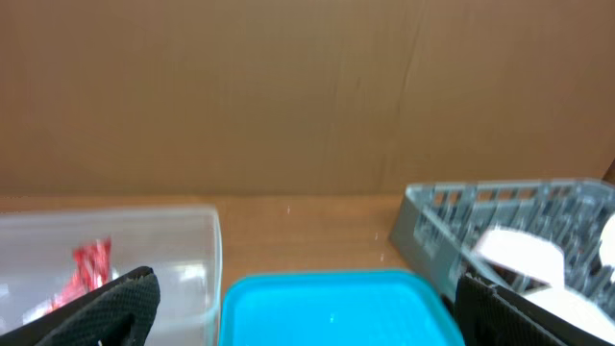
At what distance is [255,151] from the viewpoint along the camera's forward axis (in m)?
0.643

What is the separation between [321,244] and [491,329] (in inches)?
19.29

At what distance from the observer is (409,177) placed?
0.740 metres

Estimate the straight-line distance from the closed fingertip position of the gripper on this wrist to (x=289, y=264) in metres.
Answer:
0.428

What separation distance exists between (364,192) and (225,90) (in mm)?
383

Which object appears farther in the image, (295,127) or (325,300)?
(295,127)

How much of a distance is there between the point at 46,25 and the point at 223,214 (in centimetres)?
41.7

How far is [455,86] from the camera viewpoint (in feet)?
2.143

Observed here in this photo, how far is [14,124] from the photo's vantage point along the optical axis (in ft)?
1.788

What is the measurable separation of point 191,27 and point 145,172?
0.295m

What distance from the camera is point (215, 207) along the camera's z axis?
63.1 centimetres

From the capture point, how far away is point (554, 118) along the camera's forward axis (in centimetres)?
73.5

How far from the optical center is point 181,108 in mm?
579

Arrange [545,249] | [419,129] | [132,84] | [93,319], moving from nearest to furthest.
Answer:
[93,319] → [545,249] → [132,84] → [419,129]

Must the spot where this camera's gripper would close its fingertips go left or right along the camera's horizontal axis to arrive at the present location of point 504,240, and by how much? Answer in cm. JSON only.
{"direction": "right", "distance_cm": 27.5}

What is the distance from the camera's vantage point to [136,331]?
0.085 m

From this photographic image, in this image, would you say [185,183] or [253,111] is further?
[185,183]

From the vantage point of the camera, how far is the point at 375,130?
0.667 meters

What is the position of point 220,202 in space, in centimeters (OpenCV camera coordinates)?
(-18.2, 5.9, 64.6)

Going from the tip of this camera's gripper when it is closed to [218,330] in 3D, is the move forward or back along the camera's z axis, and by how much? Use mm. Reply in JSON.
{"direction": "forward", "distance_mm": 283}

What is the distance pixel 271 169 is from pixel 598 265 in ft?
1.997

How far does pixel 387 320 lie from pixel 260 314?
0.173 metres

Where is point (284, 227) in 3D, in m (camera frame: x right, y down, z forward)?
(-0.045, 0.101, 0.595)

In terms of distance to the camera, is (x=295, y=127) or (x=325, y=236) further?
(x=295, y=127)

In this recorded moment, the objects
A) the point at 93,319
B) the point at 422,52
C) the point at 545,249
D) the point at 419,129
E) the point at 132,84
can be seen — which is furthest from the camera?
the point at 419,129

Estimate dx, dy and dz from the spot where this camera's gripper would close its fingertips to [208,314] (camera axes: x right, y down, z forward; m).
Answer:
(-0.094, 0.099, 0.197)

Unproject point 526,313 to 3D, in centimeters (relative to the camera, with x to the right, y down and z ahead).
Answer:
(4.7, 3.0, 6.7)
